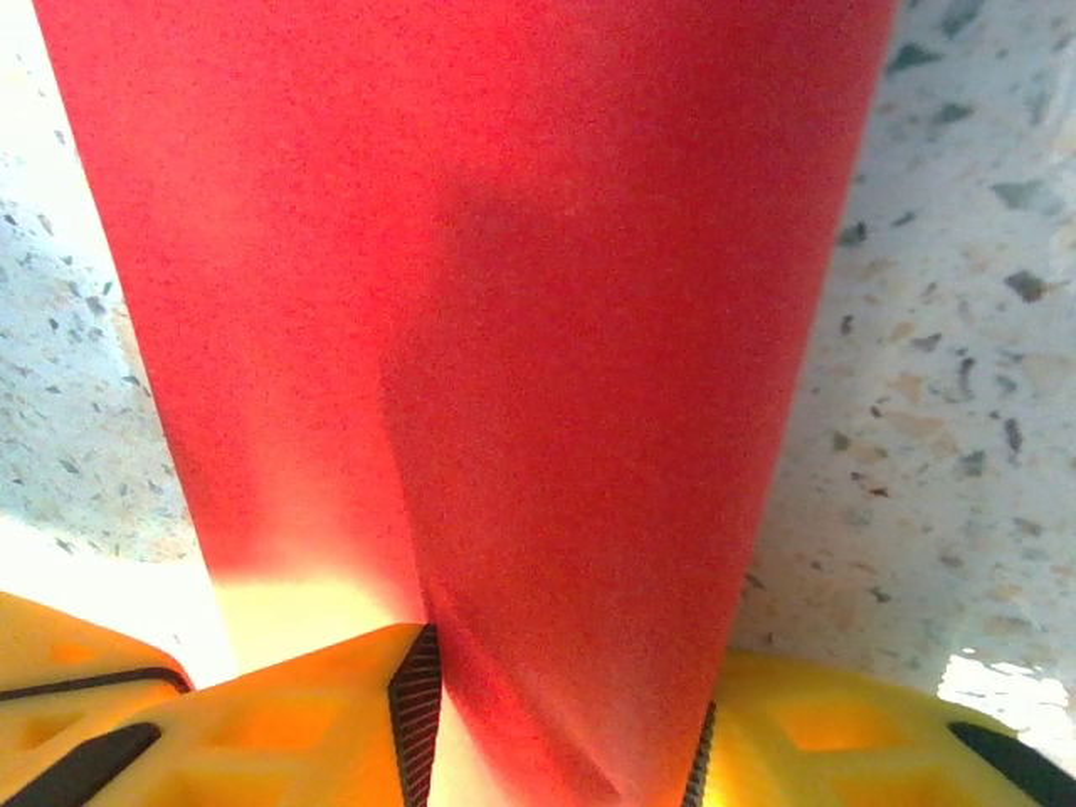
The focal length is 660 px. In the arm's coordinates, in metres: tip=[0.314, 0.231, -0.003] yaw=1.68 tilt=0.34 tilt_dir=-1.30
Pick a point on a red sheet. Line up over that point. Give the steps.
Red sheet: at (473, 264)
Where the gripper would land: (550, 654)
Offset right in the image ≈ -0.007 m
Offset up in the image ≈ 0.056 m
Image right, in the arm's axes = (cos(yaw), sin(yaw)) = (cos(1.68), sin(1.68)) = (-0.109, 0.994)
Image up, in the arm's axes = (-sin(yaw), cos(yaw)) = (-0.994, -0.109)
Move = offset right × image right + offset up × image up = -0.007 × (-0.109, 0.994) + 0.056 × (-0.994, -0.109) = (-0.055, -0.013) m
Target = tip + move = (0.314, 0.231) + (-0.055, -0.013) = (0.259, 0.218) m
Distance to move = √((-0.055)² + (-0.013)²) = 0.057 m
Lined up before moving (within 0.02 m)? 0.057 ≥ 0.02, so no
